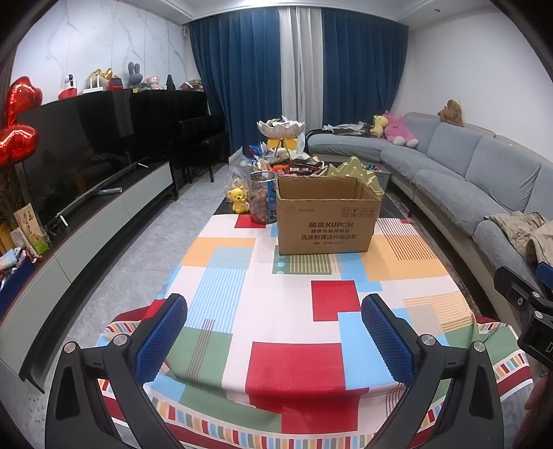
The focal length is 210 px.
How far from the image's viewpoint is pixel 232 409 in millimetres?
226

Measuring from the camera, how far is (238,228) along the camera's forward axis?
636 mm

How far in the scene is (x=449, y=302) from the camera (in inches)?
13.58

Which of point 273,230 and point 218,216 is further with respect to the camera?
point 218,216

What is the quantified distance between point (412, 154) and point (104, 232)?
8.276 ft

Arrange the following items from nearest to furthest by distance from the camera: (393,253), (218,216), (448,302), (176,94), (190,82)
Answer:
(448,302)
(393,253)
(218,216)
(176,94)
(190,82)

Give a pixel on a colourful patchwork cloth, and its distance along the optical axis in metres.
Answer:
(276,311), 0.386 metres

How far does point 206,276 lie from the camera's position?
1.530ft

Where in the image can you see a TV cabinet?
[86, 221]

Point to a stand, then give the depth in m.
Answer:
[281,128], 0.718 m

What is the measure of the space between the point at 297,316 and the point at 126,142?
1.891m

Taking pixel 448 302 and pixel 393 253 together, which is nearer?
pixel 448 302

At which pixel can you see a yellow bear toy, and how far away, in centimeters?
(238, 199), 68.9 centimeters

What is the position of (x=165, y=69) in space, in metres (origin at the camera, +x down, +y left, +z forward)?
(-2.022, 1.331, 1.741)

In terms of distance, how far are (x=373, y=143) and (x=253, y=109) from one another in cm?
155.7

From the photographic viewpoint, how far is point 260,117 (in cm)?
248.9

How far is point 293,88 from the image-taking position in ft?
7.413

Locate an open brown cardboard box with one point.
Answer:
[327,214]

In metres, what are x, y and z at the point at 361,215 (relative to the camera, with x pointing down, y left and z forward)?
(-0.045, -0.197, 0.453)

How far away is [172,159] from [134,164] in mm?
371

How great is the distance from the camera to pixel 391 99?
7.192 ft

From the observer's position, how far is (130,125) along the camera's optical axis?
136.7cm
